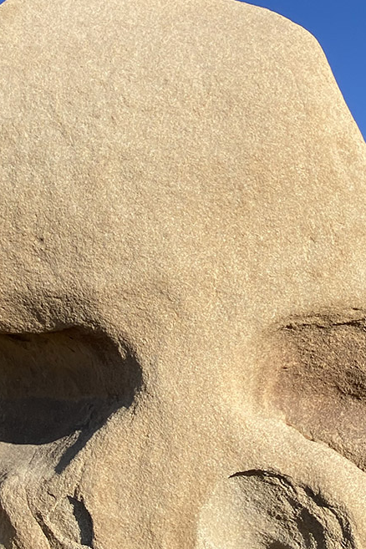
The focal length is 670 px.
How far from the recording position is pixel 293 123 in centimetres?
417

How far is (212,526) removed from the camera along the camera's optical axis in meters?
3.98

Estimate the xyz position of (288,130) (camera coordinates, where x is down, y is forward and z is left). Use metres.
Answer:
(-0.88, 4.15, -0.65)

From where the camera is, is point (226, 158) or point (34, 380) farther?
point (34, 380)

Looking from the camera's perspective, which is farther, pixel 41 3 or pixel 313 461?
pixel 41 3

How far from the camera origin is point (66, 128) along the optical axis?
167 inches

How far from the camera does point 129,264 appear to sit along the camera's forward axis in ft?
13.1

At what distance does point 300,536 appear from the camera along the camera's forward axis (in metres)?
4.03

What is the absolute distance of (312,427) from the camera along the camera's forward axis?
4.47 meters

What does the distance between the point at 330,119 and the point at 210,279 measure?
1313mm

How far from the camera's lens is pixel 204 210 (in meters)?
4.03

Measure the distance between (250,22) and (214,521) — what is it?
323 centimetres

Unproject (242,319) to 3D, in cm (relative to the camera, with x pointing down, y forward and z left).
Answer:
(27, 401, -36)

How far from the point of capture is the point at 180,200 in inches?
158

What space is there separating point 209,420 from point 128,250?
1114 millimetres

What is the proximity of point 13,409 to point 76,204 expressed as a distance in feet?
6.14

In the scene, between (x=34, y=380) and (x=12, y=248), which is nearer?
(x=12, y=248)

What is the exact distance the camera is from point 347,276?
4223 mm

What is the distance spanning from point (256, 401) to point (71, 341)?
129 cm

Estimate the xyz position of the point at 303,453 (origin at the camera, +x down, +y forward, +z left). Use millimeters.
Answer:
(1087, 4009, -735)

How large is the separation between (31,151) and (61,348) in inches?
52.0
